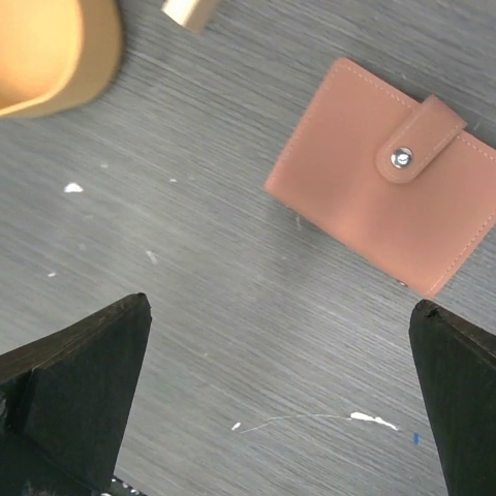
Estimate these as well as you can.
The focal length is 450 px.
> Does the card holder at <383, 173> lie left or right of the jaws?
right
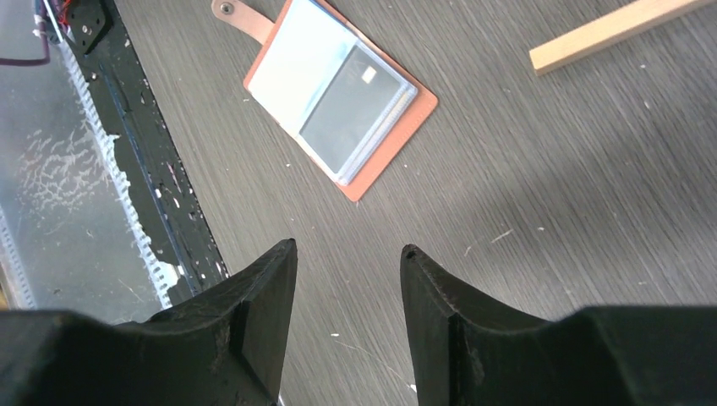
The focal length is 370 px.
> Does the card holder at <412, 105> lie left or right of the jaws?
right
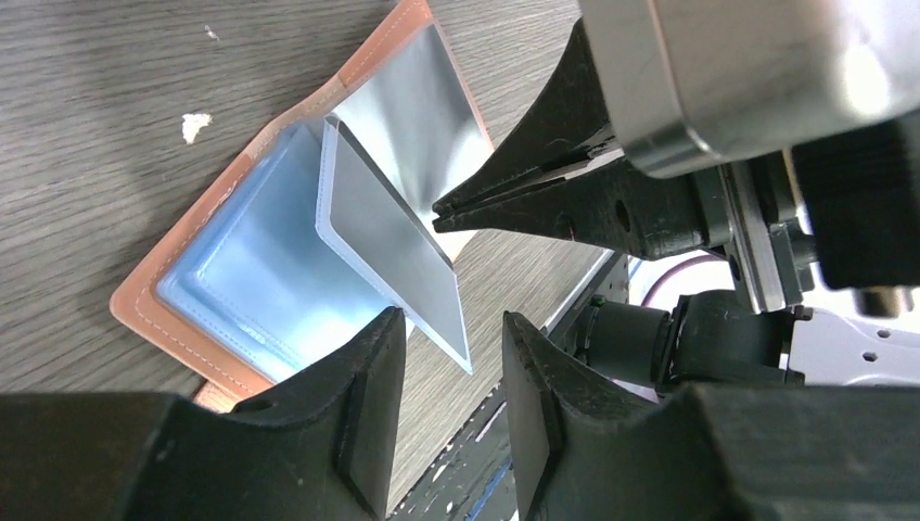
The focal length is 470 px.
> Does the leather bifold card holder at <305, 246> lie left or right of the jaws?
left
